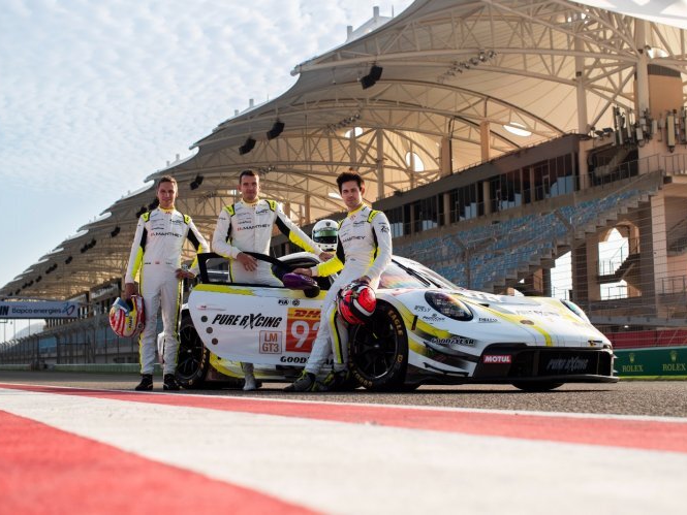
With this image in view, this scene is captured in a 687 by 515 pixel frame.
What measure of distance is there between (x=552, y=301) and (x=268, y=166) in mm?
43155

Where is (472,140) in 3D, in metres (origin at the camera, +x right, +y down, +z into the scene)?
(6.21, -5.62, 47.19)

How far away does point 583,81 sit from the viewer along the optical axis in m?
37.2

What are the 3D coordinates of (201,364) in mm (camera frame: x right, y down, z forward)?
(-1319, 1001, 9140)

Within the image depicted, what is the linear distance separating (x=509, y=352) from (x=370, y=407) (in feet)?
8.17

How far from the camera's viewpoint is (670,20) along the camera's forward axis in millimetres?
26802

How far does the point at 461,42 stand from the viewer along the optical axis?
33.5 metres

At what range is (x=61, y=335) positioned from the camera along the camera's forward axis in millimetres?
53523

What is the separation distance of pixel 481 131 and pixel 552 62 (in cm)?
725

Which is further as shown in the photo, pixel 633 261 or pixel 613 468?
pixel 633 261

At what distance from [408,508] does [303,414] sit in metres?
2.55

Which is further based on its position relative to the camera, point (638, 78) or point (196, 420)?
point (638, 78)

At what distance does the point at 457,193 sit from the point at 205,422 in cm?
3954

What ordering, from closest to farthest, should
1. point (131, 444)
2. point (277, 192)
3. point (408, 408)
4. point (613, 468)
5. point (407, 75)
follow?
point (613, 468) → point (131, 444) → point (408, 408) → point (407, 75) → point (277, 192)

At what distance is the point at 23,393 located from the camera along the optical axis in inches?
278

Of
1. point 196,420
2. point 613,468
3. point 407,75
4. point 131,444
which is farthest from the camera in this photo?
point 407,75

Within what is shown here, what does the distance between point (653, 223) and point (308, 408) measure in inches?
769

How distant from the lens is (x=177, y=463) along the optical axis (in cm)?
233

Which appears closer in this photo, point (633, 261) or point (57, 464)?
point (57, 464)

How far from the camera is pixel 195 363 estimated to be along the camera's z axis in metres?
9.32

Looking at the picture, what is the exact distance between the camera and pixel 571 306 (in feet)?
27.4

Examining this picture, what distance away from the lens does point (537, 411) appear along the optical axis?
4.50m

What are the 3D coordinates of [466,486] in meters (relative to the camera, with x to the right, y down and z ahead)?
(0.24, 0.45, 1.92)
